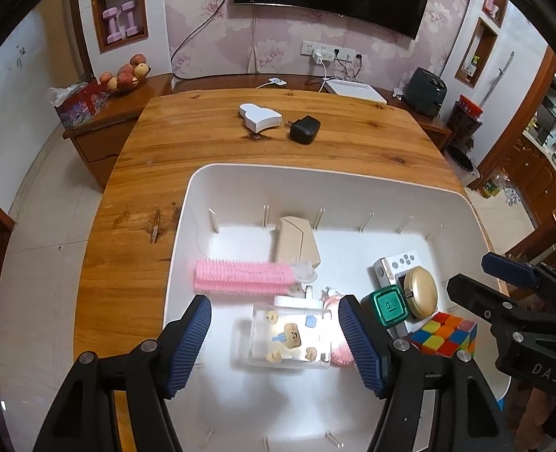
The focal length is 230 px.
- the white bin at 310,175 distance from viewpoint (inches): 8.0
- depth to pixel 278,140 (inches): 13.8
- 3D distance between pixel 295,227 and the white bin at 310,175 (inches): 2.2
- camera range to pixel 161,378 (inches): 2.3
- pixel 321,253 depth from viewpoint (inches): 9.8
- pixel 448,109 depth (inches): 49.3
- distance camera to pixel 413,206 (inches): 9.3
